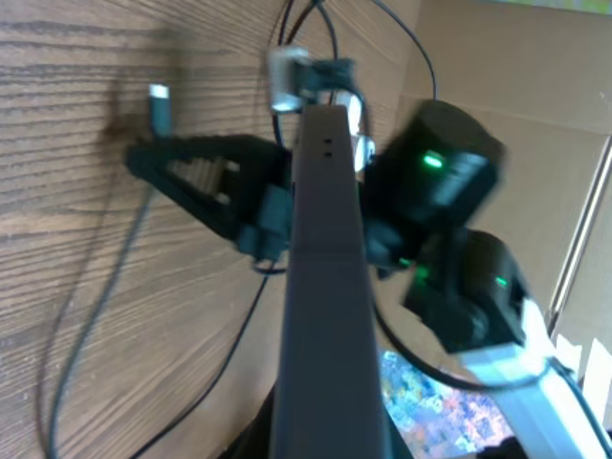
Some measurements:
Prompt: Guess how far the point at column 198, row 9 is from the lens. Report lengths in cm.
Response: 34.8 cm

Prompt: Quick sanity check: the point at column 497, row 230 more than 200 cm out from the camera?
Response: No

Prompt: Camera distance of the point at column 605, row 176? Report lengths in cm.
Response: 88.3 cm

